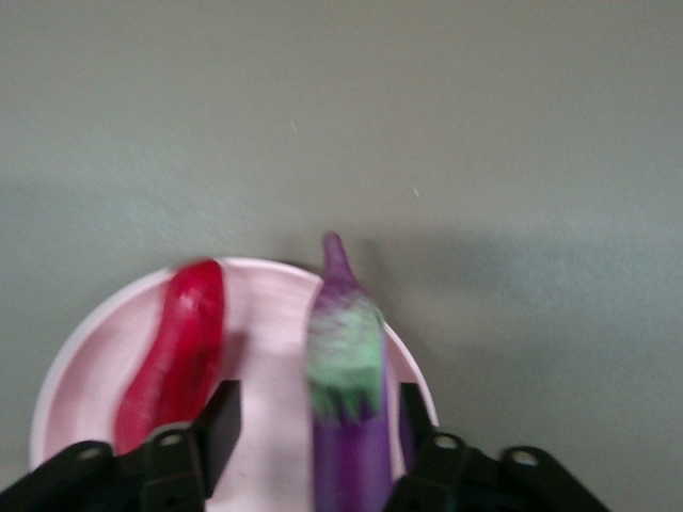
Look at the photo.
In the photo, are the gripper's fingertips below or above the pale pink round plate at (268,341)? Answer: below
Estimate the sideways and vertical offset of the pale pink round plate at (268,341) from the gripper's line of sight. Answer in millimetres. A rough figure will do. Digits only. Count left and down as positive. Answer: (31, -14)
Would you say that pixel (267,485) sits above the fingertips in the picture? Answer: no
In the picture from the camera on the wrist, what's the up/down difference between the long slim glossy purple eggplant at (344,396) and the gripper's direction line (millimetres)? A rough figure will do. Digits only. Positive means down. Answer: -18
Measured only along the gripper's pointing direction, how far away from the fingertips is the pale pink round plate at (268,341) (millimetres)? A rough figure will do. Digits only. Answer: 59
